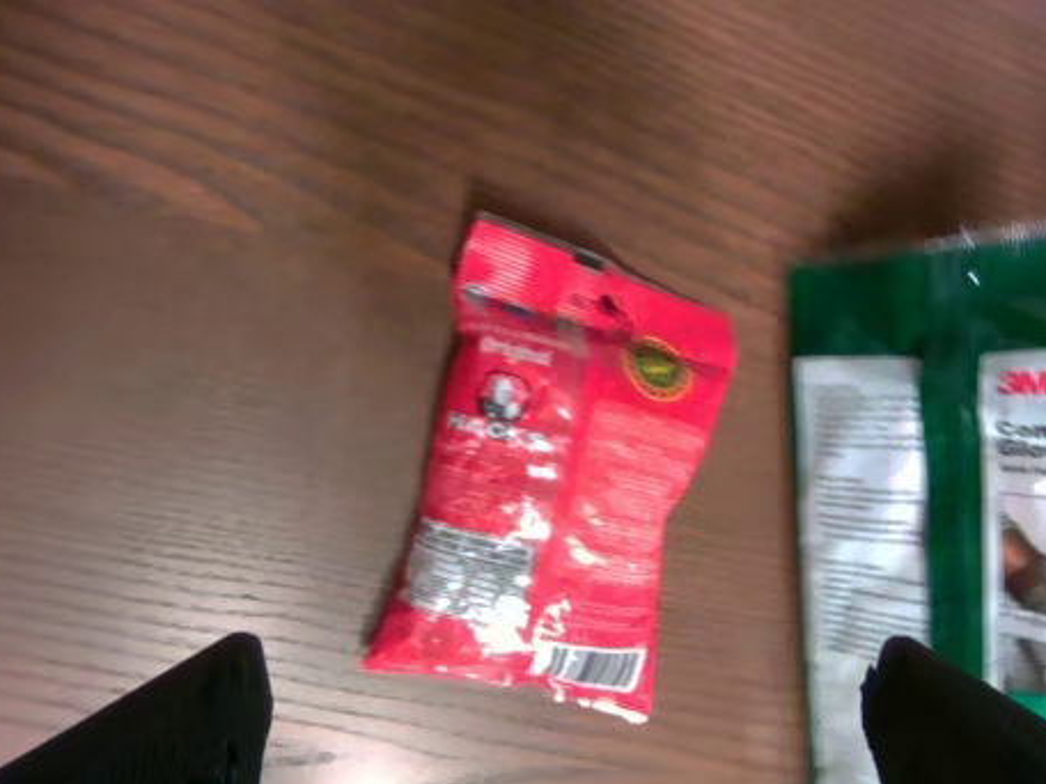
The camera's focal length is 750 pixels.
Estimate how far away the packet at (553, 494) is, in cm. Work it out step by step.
True span ≈ 15.8 cm
Opposite edges: (509, 683), (608, 261)
Span in the image = √((608 - 509)² + (683 - 261)²) = 433 px
Depth = focal length × true span / span in the image = 750 × 15.8 / 433 = 27.4 cm
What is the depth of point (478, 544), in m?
0.256
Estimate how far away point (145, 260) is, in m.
0.250
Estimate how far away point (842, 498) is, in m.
0.291
